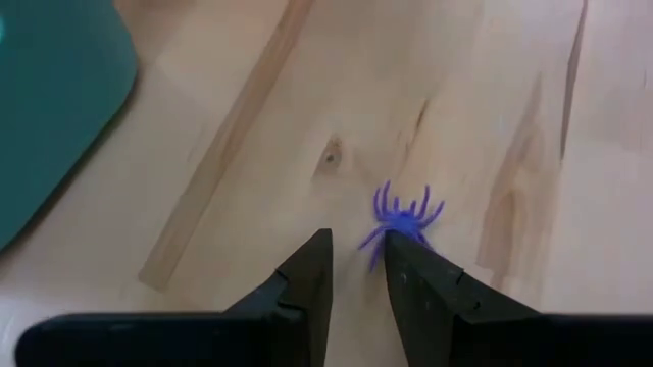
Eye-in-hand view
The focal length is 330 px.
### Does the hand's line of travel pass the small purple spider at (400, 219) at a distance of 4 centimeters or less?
Yes

